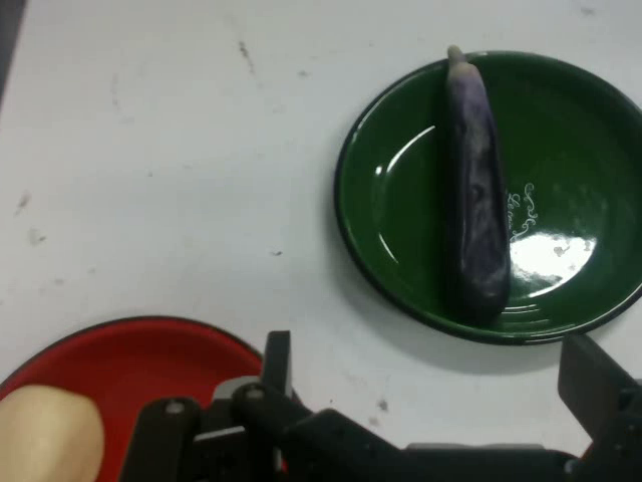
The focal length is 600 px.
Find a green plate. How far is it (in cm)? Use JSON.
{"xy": [569, 130], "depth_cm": 45.6}
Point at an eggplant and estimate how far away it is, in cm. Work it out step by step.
Position in the image: (477, 218)
Edges: (452, 184), (504, 183)
Apparent size = sqrt((504 - 452)**2 + (184 - 183)**2) = 52 px
Actual size ~ 3.4 cm
Depth = focal length * actual size / apparent size = 600 * 3.4 / 52 = 39.2 cm
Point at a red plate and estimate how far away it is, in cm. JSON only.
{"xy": [130, 362], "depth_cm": 41.1}
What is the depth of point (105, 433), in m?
0.40
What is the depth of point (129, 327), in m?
0.41
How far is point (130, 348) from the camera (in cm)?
41.1
